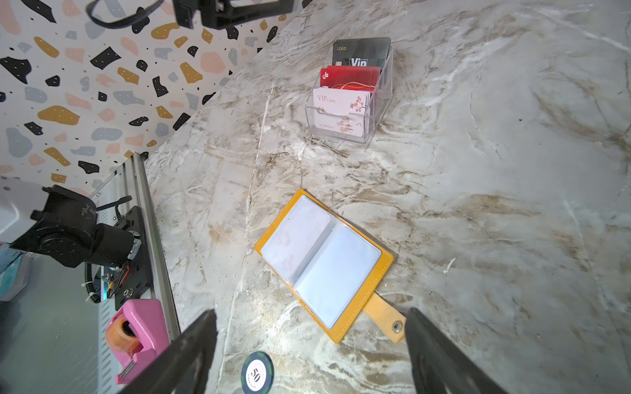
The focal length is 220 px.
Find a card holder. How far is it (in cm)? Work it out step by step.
Position in the image: (331, 264)
Endpoints: (284, 207), (386, 326)
Span in the image = √((386 − 284)² + (326 − 207)²) = 157 px
Real span ≈ 18.2 cm
Depth = focal length × real span / span in the image = 220 × 18.2 / 157 = 25.5 cm
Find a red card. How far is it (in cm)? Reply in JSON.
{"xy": [338, 77], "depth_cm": 32.6}
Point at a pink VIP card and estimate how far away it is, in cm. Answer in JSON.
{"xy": [342, 103], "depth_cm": 31.6}
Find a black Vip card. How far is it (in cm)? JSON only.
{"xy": [364, 52], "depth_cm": 31.2}
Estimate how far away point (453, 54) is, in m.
0.330
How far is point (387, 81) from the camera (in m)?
0.307
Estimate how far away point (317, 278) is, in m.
0.255
